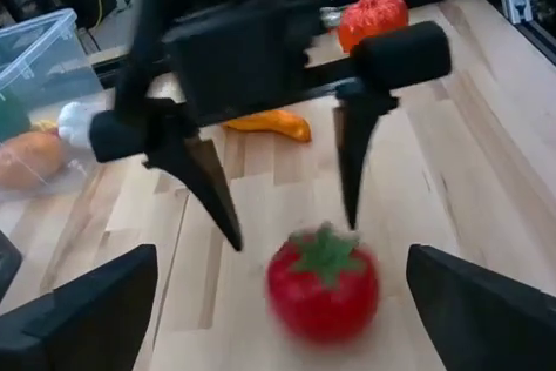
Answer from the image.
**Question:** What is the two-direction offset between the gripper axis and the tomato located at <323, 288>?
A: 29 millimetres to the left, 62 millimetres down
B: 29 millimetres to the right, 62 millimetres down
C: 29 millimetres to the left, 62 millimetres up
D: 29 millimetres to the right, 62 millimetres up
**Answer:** B

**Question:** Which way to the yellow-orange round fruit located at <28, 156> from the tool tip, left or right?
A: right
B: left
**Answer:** B

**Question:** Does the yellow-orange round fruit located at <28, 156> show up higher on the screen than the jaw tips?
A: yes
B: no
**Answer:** A

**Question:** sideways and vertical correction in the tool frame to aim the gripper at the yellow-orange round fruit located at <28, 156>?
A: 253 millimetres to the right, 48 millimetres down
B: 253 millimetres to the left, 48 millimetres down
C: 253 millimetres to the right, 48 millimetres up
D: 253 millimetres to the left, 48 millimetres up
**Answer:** B

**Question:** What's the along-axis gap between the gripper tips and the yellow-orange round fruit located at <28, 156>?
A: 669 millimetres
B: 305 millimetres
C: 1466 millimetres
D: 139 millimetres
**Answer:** B

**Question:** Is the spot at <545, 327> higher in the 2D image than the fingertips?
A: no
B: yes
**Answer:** A

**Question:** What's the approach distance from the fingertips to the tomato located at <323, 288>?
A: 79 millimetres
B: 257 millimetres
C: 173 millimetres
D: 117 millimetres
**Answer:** A

